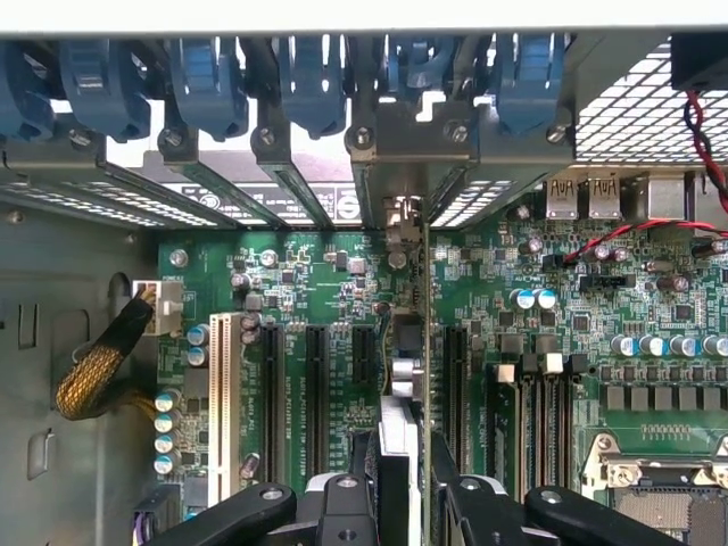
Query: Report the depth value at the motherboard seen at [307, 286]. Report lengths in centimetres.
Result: 20.6 centimetres
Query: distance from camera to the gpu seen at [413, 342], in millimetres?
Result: 144 millimetres
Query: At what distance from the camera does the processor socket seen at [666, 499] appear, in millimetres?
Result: 197 millimetres
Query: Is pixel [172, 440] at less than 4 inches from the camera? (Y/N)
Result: N
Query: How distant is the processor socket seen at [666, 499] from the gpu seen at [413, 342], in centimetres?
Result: 15.1 centimetres
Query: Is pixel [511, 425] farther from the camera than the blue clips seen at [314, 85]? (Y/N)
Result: Y
